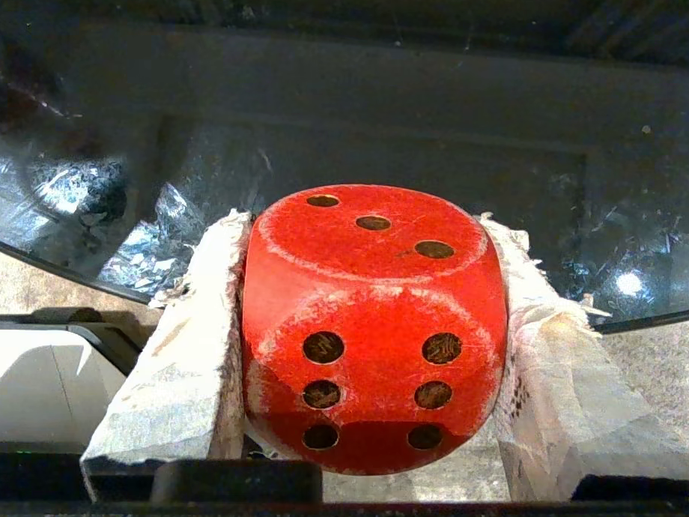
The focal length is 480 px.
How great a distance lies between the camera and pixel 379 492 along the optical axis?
0.62 metres

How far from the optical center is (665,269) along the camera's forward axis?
0.20 m

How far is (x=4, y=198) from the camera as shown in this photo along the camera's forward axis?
19.8 cm

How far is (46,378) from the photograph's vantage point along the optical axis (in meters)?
0.38

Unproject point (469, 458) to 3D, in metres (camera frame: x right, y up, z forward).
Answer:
(0.159, -0.256, 0.623)

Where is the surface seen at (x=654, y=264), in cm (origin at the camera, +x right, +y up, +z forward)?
(12.4, -0.2, 20.0)

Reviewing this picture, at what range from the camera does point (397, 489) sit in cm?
61.8

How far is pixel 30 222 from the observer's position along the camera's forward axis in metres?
0.20

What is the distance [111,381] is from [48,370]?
0.173 feet

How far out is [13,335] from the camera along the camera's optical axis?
0.38m

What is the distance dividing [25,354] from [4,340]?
22mm

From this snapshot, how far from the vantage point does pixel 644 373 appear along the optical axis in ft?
2.03

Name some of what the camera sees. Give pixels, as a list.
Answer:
- red die [374,324]
- black glass table [365,100]
